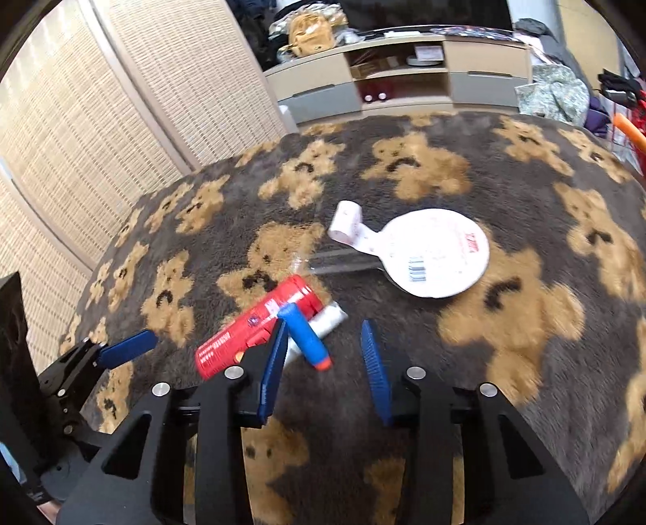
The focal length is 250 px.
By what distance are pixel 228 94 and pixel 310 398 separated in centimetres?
89.9

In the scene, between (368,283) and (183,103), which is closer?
(368,283)

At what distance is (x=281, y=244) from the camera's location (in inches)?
8.57

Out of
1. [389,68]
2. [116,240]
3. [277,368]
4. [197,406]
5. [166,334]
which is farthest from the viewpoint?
[389,68]

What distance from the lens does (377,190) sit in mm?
218

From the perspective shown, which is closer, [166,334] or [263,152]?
[166,334]

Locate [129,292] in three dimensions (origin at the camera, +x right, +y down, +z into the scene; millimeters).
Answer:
(-277, 39, 278)

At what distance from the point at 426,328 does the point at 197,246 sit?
0.840 ft

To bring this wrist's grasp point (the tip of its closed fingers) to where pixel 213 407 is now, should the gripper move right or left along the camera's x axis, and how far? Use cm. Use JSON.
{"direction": "left", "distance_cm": 3.3}

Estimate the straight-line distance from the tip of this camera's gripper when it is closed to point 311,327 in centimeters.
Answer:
1.2

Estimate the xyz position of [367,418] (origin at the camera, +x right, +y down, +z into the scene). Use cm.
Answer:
(2.4, 8.3, 11.5)

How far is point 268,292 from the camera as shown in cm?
19.1

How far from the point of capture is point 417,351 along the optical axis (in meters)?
0.128

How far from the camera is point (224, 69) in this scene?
60.3cm

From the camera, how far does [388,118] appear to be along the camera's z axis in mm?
306

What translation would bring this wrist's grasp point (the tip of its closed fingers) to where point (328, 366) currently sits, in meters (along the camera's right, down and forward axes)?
(0.002, 0.024, 0.011)

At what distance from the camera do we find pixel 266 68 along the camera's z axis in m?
1.219

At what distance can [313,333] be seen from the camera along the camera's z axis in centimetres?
13.7

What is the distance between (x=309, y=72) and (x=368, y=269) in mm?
1349

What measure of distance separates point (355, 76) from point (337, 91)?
13.1 centimetres

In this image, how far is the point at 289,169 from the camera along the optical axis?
0.972ft

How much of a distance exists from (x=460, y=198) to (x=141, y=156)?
0.743 metres

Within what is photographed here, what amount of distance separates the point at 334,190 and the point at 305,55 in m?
1.273

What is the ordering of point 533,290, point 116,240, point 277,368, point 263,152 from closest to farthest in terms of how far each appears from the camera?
point 277,368
point 533,290
point 263,152
point 116,240

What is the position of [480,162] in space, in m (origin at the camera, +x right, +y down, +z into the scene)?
(0.159, -0.104, 0.197)

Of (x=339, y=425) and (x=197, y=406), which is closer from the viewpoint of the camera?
(x=197, y=406)

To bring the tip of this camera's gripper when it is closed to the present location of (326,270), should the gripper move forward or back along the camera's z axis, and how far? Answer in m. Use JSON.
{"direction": "forward", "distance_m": 0.055}
